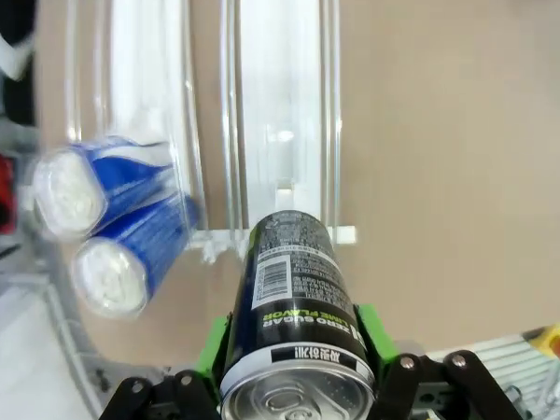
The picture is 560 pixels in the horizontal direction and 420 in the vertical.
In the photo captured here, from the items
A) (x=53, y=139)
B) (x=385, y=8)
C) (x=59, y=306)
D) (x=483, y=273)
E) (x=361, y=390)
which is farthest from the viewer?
(x=59, y=306)

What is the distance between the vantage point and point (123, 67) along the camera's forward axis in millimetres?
262

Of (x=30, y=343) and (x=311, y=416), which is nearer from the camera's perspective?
(x=311, y=416)

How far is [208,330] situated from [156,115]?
22.6 centimetres

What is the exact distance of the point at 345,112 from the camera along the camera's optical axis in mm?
281

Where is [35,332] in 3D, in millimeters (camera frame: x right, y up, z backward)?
(-1137, -545, -1202)

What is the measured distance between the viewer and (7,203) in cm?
100.2

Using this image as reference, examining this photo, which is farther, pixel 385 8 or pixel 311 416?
pixel 385 8

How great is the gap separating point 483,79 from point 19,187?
144.7cm

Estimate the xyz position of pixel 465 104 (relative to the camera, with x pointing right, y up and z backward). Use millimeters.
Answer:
(174, 103, -277)

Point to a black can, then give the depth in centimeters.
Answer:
[294,289], 12.5 centimeters

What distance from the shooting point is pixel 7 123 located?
111.0 centimetres

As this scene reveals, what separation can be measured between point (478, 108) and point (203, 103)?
255 millimetres

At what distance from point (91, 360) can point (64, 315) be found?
277mm

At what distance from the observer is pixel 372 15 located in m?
0.255

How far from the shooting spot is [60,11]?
0.244 meters

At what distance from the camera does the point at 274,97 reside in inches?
10.68

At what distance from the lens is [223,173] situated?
292mm
